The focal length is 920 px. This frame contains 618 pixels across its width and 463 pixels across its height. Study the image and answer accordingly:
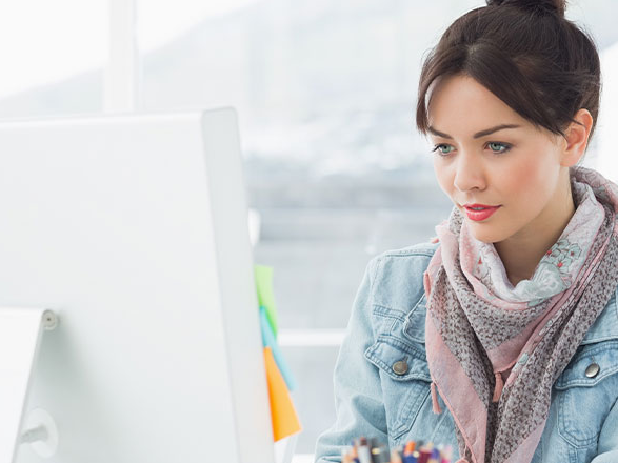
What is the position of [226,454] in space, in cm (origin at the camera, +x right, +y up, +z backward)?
(-6, -17, -70)

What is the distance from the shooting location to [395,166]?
3.73 m

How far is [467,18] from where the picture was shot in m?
1.21

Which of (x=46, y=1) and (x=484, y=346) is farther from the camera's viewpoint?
(x=46, y=1)

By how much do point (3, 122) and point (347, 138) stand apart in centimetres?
316

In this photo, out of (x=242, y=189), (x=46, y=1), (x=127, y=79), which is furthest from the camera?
(x=46, y=1)

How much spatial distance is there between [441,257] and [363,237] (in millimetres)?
2981

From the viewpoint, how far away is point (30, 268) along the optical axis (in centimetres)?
80

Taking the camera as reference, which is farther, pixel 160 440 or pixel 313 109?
pixel 313 109

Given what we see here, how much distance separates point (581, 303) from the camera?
1163 millimetres

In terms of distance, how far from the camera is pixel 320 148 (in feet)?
12.8

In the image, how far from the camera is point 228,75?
3.77 meters

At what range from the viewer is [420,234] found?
3.72 metres

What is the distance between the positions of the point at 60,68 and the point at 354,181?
1.29 m

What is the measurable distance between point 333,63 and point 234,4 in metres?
0.71

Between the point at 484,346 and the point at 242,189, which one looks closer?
the point at 242,189

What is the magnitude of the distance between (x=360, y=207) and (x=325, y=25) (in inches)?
32.3

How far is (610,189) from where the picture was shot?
4.20 ft

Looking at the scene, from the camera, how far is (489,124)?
3.69 ft

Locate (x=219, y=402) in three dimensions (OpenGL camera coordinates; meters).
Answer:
(-0.07, -0.13, -0.70)

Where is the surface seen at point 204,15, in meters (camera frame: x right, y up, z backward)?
(-0.39, 0.81, -3.49)

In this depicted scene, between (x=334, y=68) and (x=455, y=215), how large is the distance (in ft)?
9.27

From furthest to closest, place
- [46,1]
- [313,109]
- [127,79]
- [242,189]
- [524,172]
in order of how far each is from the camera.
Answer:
[313,109] → [46,1] → [127,79] → [524,172] → [242,189]
